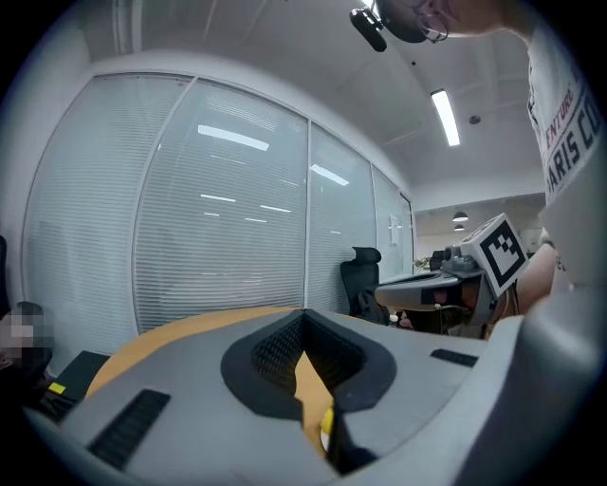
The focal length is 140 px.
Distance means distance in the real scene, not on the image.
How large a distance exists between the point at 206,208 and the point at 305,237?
69.5 centimetres

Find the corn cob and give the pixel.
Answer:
[327,424]

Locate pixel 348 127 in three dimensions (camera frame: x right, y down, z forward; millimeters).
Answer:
(626, -1544, 1604)

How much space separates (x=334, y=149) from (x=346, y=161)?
8.16 inches

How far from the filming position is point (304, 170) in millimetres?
1119

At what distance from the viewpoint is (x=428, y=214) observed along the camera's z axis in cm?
302.2

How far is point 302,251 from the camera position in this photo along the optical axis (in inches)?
41.52

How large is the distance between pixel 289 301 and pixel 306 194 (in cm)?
82.6

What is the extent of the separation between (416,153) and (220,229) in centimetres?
424.0

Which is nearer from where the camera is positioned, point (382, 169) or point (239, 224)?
point (239, 224)

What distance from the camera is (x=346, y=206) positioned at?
1.395 meters

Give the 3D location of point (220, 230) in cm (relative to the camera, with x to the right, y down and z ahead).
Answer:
(-46.7, -6.0, 74.9)

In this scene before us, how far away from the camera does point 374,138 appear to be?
2064 mm

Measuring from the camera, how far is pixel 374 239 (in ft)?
5.517

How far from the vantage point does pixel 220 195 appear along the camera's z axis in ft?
2.472

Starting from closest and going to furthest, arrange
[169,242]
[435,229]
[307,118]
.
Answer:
1. [169,242]
2. [307,118]
3. [435,229]

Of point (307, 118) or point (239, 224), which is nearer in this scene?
point (239, 224)

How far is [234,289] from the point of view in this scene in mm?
769
